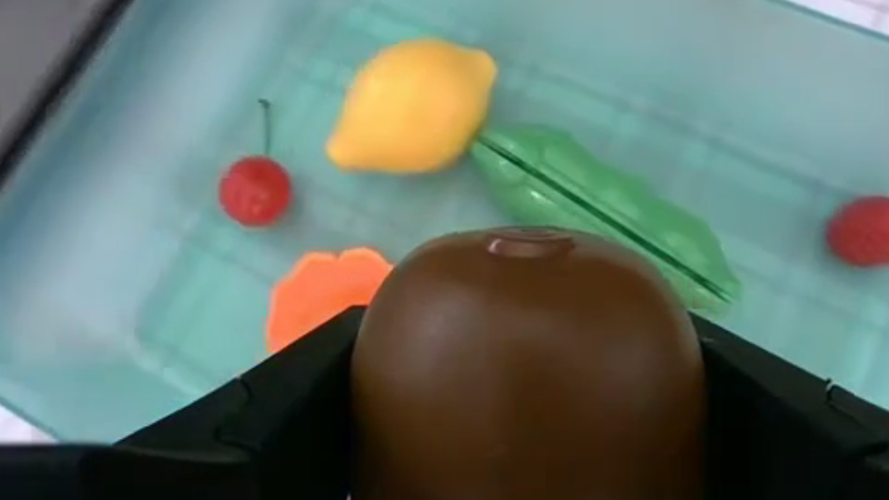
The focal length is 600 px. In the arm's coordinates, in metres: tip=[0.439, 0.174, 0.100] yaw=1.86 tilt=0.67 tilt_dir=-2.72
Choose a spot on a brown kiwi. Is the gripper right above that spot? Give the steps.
Brown kiwi: pixel (526, 385)
Going straight down, the gripper lands at: (517, 338)
Gap right in the image ≈ 0.001 m
Gap up in the image ≈ -0.011 m
Image right, in the arm's axes = (cos(yaw), sin(yaw)) = (cos(1.86), sin(1.86)) = (-0.285, 0.958)
Image up, in the arm's axes = (-sin(yaw), cos(yaw)) = (-0.958, -0.285)
Move = gap right × image right + gap up × image up = 0.001 × (-0.285, 0.958) + (-0.011) × (-0.958, -0.285) = (0.010, 0.004) m
Target = tip + move = (0.439, 0.174) + (0.010, 0.004) = (0.449, 0.178) m
Distance to move = √(0.010² + 0.004²) = 0.011 m
Lined up (within 0.02 m)? 0.011 < 0.02, so yes
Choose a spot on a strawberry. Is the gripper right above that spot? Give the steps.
Strawberry: pixel (871, 228)
Going straight down, the gripper lands at: (517, 338)
Gap right in the image ≈ 0.109 m
Gap up in the image ≈ 0.044 m
Image right, in the arm's axes = (cos(yaw), sin(yaw)) = (cos(1.86), sin(1.86)) = (-0.285, 0.958)
Image up, in the arm's axes = (-sin(yaw), cos(yaw)) = (-0.958, -0.285)
Move = gap right × image right + gap up × image up = 0.109 × (-0.285, 0.958) + 0.044 × (-0.958, -0.285) = (-0.073, 0.092) m
Target = tip + move = (0.439, 0.174) + (-0.073, 0.092) = (0.366, 0.266) m
Distance to move = √((-0.073)² + 0.092²) = 0.117 m
Lined up (within 0.02 m)? 0.117 ≥ 0.02, so no
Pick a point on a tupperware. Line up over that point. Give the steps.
Tupperware: pixel (89, 295)
Going straight down, the gripper lands at: (517, 338)
Gap right in the image ≈ -0.162 m
Gap up in the image ≈ 0.031 m
Image right, in the arm's axes = (cos(yaw), sin(yaw)) = (cos(1.86), sin(1.86)) = (-0.285, 0.958)
Image up, in the arm's axes = (-sin(yaw), cos(yaw)) = (-0.958, -0.285)
Move = gap right × image right + gap up × image up = -0.162 × (-0.285, 0.958) + 0.031 × (-0.958, -0.285) = (0.016, -0.164) m
Target = tip + move = (0.439, 0.174) + (0.016, -0.164) = (0.455, 0.010) m
Distance to move = √(0.016² + (-0.164)²) = 0.165 m
Already lined up (within 0.02 m)? 0.165 ≥ 0.02, so no
